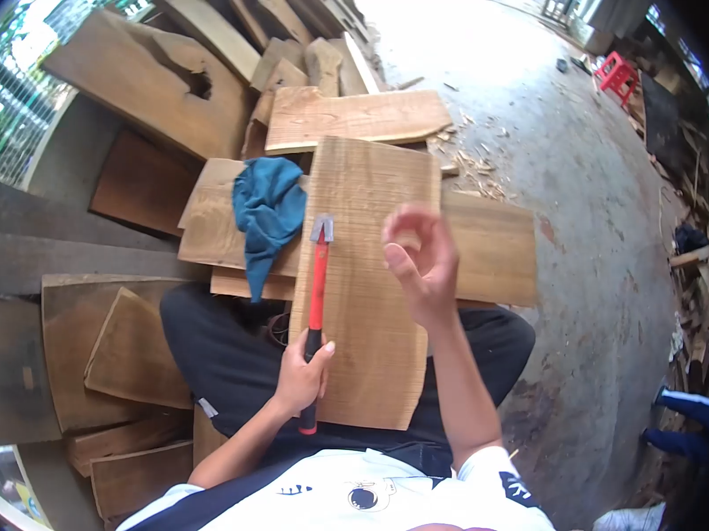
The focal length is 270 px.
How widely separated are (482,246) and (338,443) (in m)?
0.436

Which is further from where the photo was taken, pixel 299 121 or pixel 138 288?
pixel 299 121

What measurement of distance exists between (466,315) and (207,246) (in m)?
0.591

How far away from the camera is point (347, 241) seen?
1.522ft

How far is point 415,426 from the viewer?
0.412m

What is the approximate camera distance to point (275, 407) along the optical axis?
320 millimetres

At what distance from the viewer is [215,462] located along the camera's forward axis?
283 millimetres

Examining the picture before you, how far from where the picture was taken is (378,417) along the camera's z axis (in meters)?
0.407

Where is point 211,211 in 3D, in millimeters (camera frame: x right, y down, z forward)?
(-289, -112, 496)

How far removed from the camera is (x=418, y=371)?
42.3 cm

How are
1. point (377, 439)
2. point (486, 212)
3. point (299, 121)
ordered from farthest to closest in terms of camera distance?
1. point (299, 121)
2. point (486, 212)
3. point (377, 439)

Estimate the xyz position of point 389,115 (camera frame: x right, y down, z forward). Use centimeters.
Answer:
(10.8, -43.8, 71.2)

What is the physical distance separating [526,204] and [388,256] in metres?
1.117

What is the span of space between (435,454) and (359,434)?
0.469ft

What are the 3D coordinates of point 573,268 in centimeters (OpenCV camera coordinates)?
(101.6, 0.7, 96.4)

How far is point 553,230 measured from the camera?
3.308 feet

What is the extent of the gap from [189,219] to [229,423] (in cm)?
42.2

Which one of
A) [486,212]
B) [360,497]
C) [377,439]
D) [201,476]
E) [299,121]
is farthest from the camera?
[299,121]

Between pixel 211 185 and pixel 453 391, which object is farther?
pixel 211 185

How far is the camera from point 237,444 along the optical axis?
0.980ft

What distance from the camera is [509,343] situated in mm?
490

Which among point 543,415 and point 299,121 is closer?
point 299,121

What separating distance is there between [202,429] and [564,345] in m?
1.428
